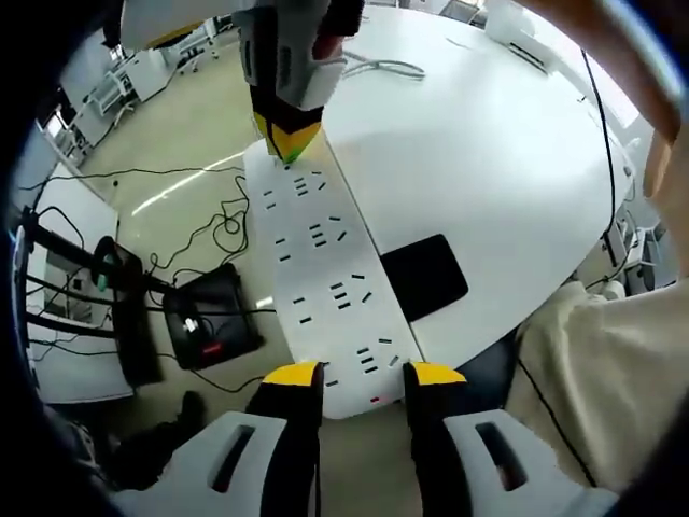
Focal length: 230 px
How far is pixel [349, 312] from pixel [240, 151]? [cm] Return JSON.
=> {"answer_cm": 131.5}
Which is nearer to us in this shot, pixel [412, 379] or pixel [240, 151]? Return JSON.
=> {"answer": "pixel [412, 379]"}
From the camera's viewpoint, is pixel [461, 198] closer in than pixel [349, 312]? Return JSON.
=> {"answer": false}
